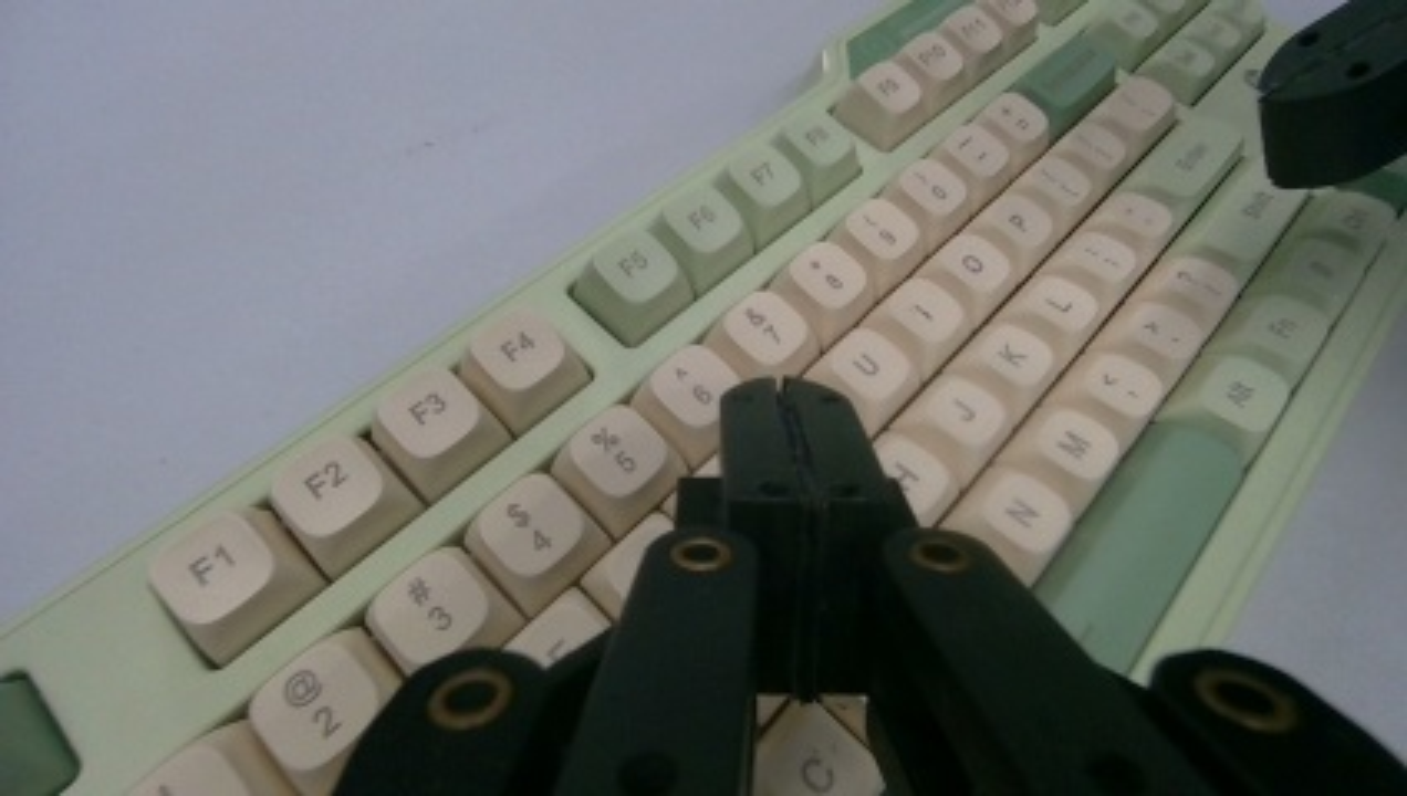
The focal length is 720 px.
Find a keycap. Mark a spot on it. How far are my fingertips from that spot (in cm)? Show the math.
Where the fingertips would meet: pixel (769, 439), depth: about 11.2 cm
Keycap: pixel (230, 575), depth: about 10.2 cm
Ahead = object depth - fingertip depth = 10.2 - 11.2 = -1.0 cm
Right of the fingertips: about -7.8 cm
Down from the fingertips: about 1.9 cm
Straight-line distance = sqrt(ahead^2 + right^2 + down^2) = sqrt((-1.0)^2 + (-7.8)^2 + 1.9^2) = 8.1 cm
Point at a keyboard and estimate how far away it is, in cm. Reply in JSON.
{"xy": [993, 240], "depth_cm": 15.5}
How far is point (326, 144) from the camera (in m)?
0.206
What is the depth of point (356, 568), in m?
0.112
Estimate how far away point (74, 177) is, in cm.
19.6
